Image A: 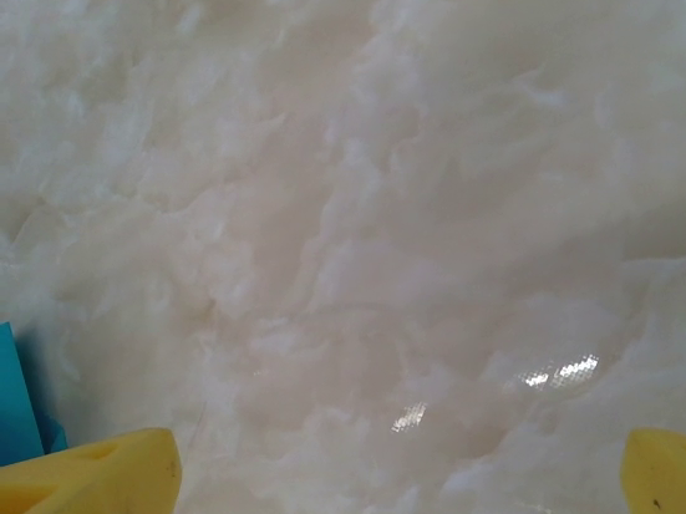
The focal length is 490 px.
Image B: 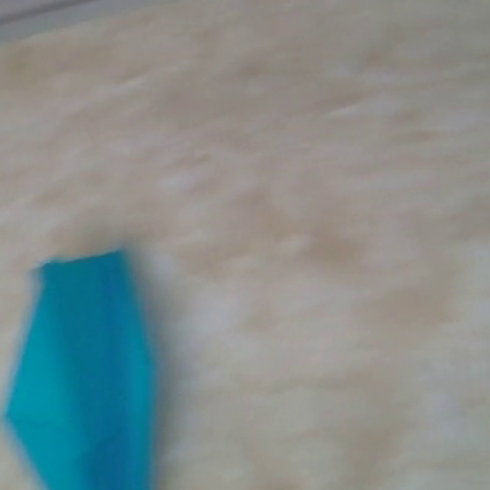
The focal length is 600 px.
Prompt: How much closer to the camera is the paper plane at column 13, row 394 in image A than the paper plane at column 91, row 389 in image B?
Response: 10.6 cm

